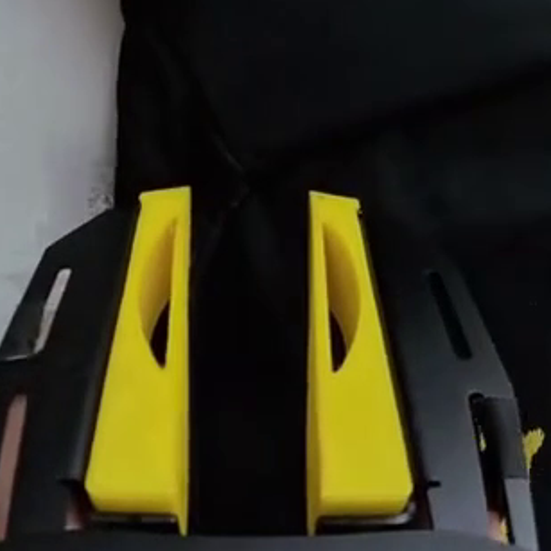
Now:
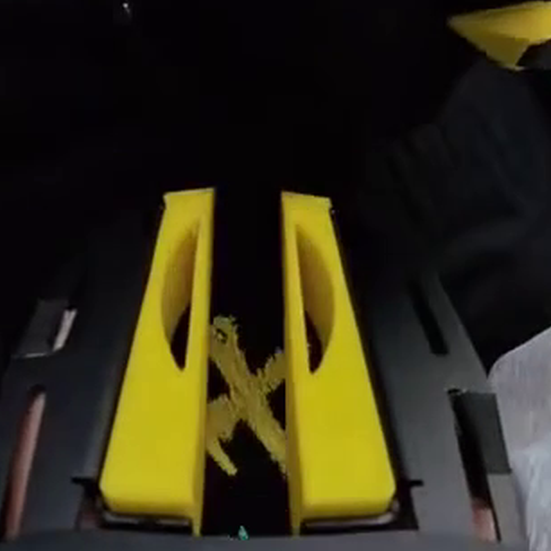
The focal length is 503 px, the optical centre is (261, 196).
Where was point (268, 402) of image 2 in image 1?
hidden
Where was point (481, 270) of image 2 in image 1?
out of view
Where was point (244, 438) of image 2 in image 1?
hidden
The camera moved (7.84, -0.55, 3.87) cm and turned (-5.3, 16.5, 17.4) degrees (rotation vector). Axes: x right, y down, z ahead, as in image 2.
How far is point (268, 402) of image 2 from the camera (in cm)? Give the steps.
Match in image 1: hidden, so can't triangulate
Depth ~ 20.2 cm
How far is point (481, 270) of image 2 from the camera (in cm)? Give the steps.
Match in image 1: out of view, so can't triangulate
Depth ~ 28.7 cm
